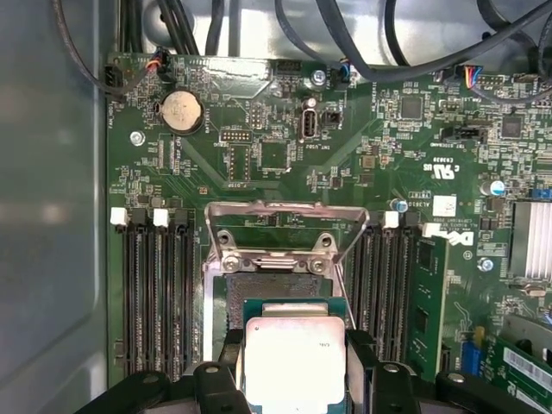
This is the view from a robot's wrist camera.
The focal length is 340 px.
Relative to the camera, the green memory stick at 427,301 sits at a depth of 17 cm.
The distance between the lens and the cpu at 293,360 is 14 cm.
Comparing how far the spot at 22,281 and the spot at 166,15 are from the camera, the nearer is the spot at 22,281.
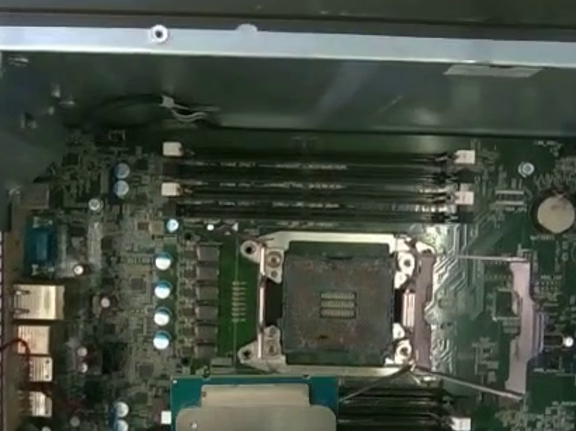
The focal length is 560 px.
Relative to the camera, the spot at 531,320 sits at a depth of 25 cm.
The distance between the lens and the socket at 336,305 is 30 cm.
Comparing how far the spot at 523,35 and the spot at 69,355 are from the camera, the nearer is the spot at 523,35.
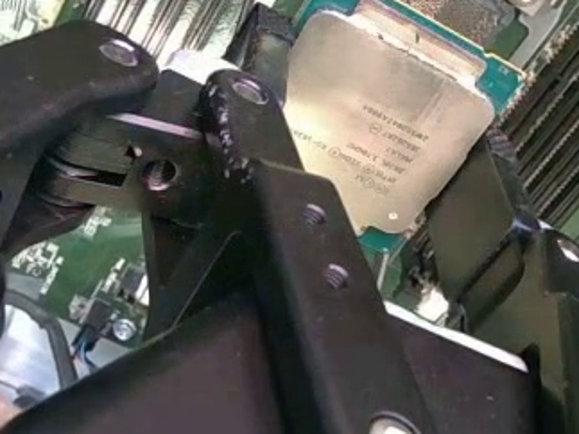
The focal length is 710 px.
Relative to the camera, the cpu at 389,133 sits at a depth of 14 cm.
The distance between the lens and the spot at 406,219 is 16 cm.
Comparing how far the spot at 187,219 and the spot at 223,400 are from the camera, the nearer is the spot at 223,400.
